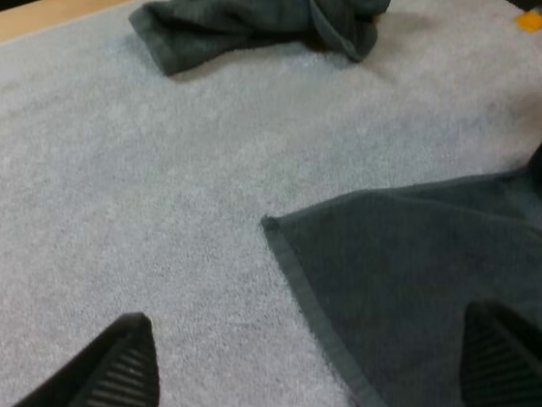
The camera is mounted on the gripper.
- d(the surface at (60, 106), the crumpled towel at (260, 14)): 21 cm
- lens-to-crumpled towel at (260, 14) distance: 58 cm
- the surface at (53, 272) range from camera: 42 cm
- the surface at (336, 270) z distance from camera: 43 cm
